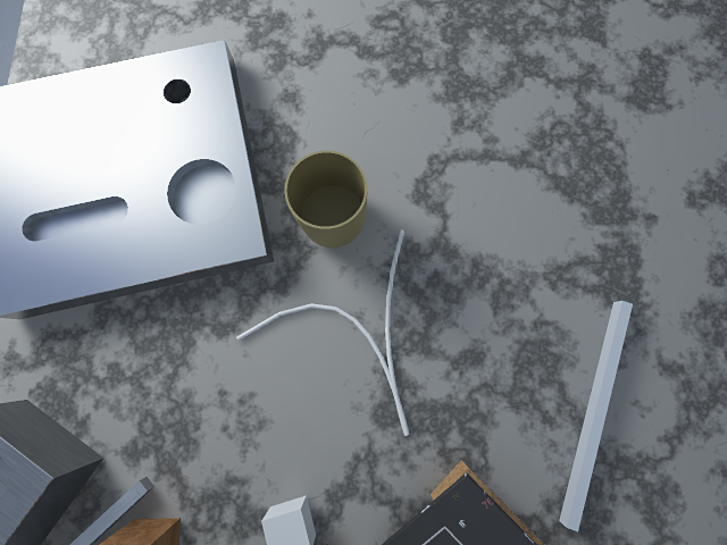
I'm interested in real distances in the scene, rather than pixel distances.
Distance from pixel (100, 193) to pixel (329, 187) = 178 millimeters
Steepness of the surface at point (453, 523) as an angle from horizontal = 20 deg
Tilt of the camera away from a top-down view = 10 deg
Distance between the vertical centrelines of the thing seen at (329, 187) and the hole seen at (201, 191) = 101 millimeters
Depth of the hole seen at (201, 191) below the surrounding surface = 11 millimeters
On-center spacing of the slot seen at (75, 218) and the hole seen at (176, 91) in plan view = 128 millimeters
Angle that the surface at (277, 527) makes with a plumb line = 90 deg
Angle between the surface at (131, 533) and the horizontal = 90 deg
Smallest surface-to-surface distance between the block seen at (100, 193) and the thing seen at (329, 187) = 27 millimeters
